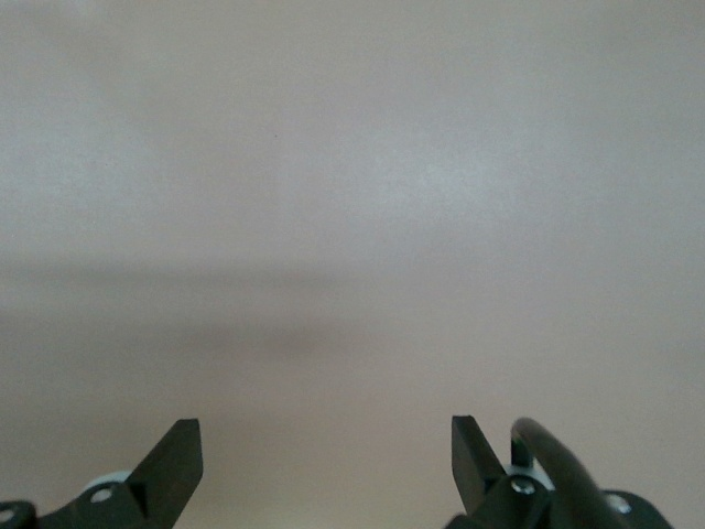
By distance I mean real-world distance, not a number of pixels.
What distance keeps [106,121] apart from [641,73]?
744 mm

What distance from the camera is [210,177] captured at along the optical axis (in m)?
0.602

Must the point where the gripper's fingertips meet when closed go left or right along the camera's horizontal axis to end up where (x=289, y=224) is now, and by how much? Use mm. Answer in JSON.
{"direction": "left", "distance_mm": 83}

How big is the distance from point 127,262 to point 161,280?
0.182ft

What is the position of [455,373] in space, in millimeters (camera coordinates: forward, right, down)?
(632, 149, 159)

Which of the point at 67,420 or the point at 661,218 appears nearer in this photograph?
the point at 661,218

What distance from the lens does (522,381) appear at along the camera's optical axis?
2.075 ft

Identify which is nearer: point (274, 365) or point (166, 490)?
point (166, 490)

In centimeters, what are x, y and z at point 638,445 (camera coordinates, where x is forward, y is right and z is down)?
(64.1, 43.0, 27.3)

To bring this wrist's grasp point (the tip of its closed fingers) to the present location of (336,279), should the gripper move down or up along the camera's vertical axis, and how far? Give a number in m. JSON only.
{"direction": "up", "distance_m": 0.041}

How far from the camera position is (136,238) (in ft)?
2.011

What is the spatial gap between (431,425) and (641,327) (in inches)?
13.42

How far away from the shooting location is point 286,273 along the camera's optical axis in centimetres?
61.7

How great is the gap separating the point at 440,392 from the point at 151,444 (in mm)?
448

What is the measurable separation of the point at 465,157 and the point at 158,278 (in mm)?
474

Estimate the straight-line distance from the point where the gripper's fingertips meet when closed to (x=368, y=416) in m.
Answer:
0.507

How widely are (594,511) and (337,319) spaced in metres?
0.536

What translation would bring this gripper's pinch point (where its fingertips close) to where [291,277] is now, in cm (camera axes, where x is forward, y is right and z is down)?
(45.4, -8.1, -4.4)

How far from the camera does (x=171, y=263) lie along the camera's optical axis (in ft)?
2.025

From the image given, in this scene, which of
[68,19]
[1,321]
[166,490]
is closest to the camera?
[166,490]

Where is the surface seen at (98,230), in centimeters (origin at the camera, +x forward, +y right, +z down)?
(61.2, -37.1, -5.1)

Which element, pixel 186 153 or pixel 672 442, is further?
pixel 672 442

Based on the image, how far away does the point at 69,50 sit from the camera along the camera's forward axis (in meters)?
0.584

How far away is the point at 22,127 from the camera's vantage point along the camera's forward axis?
596 millimetres

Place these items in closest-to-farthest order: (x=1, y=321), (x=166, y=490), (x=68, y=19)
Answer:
(x=166, y=490)
(x=68, y=19)
(x=1, y=321)

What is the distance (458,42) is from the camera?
576 millimetres

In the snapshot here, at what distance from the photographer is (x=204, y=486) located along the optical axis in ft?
2.154
